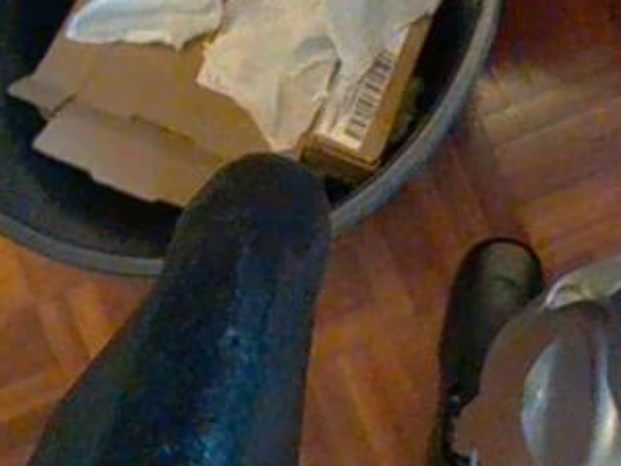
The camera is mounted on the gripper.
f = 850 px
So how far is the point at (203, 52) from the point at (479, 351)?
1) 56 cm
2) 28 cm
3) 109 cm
2
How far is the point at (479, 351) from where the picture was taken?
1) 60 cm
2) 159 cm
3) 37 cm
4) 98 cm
1
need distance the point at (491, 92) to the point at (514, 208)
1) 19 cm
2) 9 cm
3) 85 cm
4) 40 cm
2
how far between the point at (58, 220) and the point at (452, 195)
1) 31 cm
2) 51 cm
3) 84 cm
1
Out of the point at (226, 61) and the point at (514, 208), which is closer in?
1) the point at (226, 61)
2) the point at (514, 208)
1
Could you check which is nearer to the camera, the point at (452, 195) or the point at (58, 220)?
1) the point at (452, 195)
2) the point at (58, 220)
2
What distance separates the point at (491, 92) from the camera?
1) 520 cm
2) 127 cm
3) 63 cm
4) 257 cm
3
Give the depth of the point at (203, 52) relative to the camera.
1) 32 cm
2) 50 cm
2
